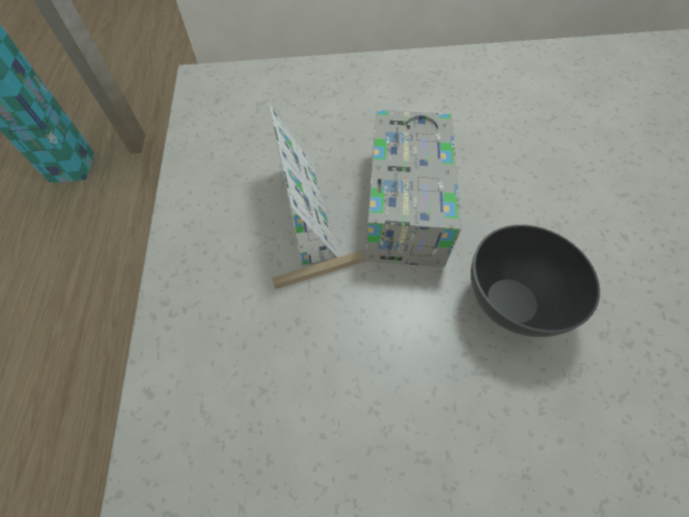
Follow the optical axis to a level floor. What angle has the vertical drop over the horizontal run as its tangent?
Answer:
59°.
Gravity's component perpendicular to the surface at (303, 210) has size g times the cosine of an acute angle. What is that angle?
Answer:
68°.
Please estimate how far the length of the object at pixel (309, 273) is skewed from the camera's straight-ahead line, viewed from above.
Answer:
71°.
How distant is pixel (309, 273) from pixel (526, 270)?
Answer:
24 cm.
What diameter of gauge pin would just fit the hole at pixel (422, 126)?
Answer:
4 cm.
